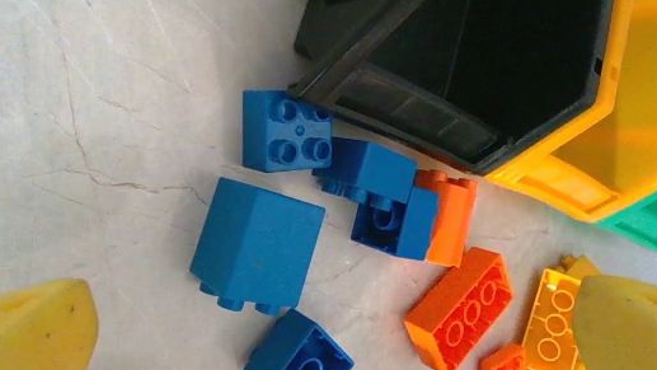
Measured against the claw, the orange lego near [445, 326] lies right.
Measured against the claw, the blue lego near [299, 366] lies left.
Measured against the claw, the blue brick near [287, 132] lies left.
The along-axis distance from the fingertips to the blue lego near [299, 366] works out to 65 mm.
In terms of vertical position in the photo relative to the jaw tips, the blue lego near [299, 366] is further down.
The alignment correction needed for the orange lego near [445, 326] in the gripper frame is 59 mm to the right and 137 mm down.
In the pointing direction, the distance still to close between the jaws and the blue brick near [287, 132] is 104 mm.
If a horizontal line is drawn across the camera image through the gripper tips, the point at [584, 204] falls above it.
